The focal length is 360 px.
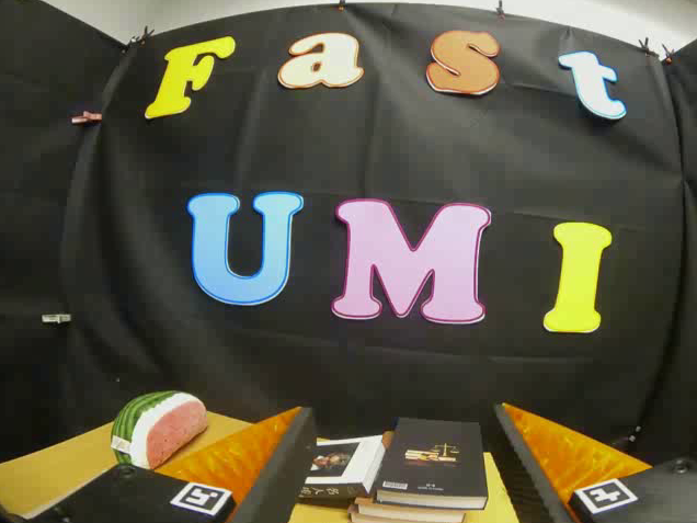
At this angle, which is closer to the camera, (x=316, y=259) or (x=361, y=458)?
(x=361, y=458)

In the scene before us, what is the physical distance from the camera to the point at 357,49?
2.768 feet

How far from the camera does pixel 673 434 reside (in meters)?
0.564

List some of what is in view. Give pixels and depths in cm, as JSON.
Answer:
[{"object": "watermelon slice model", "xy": [159, 428], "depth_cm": 54.9}]

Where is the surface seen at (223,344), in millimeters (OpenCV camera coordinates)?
(-325, 237, 853)

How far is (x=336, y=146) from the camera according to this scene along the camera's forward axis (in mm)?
840

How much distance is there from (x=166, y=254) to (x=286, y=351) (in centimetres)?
43.2

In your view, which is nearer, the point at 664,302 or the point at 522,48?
the point at 664,302

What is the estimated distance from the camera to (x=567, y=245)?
750 millimetres

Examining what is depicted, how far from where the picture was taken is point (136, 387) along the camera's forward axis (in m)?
0.845

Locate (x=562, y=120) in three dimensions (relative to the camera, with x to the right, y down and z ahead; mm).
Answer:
(547, -438, 757)

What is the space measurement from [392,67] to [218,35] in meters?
0.627

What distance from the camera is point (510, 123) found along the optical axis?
782mm

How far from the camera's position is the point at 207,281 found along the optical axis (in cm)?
86.1

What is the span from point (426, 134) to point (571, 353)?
723mm

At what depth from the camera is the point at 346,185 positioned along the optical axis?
0.834 meters

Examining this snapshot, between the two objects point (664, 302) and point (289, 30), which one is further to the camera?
point (289, 30)

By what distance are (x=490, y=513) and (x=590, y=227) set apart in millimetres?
771
